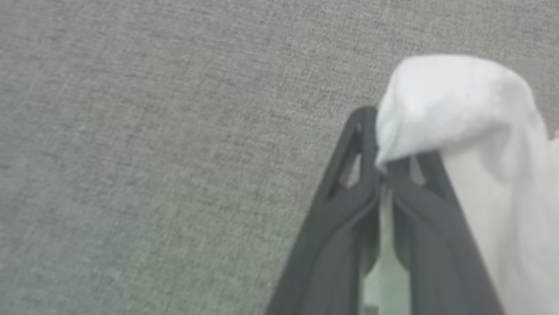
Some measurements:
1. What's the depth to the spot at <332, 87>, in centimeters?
Approximately 16.3 centimeters.
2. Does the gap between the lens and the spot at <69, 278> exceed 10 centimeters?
Yes
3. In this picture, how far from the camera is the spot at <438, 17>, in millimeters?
169 millimeters from the camera.
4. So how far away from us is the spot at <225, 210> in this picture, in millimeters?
It's about 152 millimeters away.
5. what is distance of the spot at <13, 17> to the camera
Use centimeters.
Roughly 19.1 centimeters.
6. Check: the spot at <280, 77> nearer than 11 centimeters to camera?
No
